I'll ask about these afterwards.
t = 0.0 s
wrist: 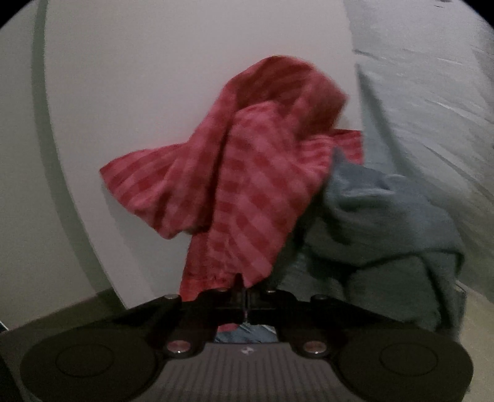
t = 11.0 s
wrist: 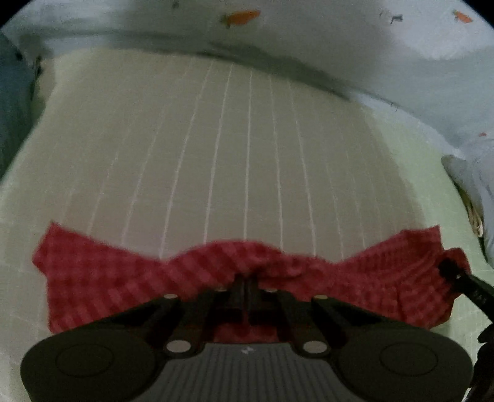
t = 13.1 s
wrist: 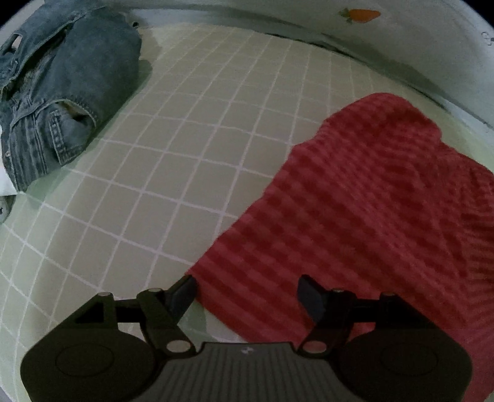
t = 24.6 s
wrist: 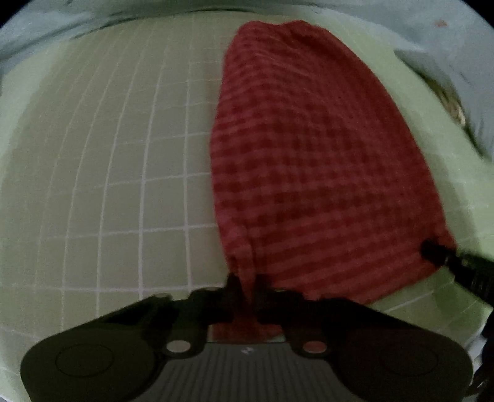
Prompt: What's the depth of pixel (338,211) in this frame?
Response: 16.8cm

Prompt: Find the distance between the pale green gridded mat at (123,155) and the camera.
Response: 18.3cm

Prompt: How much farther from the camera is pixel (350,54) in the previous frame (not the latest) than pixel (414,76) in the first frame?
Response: 11.6cm

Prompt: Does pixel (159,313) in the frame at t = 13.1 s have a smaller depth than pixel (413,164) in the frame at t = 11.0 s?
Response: Yes

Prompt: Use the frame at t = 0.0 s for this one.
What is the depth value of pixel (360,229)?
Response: 14.7cm

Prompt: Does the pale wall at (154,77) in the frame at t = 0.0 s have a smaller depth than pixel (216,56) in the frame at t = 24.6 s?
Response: Yes

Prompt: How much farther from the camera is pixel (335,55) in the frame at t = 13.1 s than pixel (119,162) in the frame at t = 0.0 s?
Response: 19.5cm

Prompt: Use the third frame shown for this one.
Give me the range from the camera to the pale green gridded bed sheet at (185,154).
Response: 20.3cm

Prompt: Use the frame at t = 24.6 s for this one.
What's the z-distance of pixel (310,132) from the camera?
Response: 18.0cm

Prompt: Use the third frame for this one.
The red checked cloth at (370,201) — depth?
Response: 19.1cm

